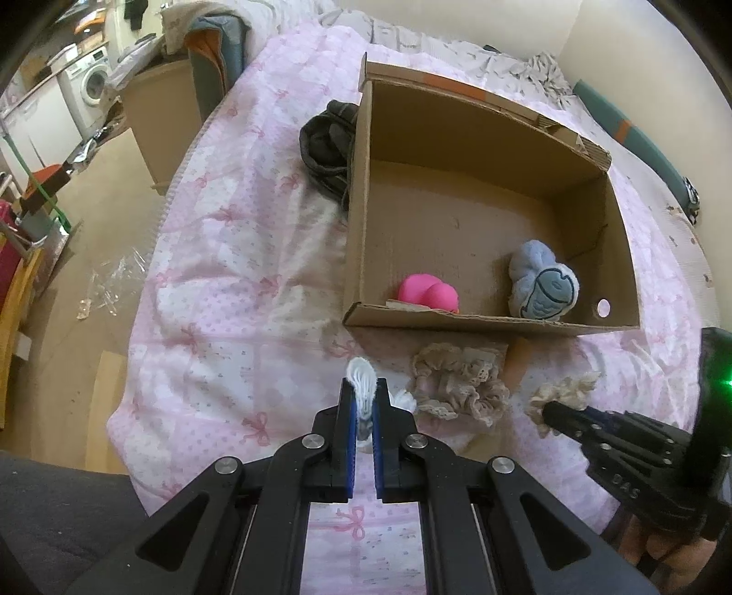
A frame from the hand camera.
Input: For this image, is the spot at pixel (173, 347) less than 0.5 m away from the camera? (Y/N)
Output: Y.
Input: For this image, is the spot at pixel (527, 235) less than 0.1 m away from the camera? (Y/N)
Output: N.
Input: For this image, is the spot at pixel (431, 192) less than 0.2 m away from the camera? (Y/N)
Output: N.
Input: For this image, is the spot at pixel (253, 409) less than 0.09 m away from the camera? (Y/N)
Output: N.
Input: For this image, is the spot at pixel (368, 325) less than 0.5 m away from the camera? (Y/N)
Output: Y.
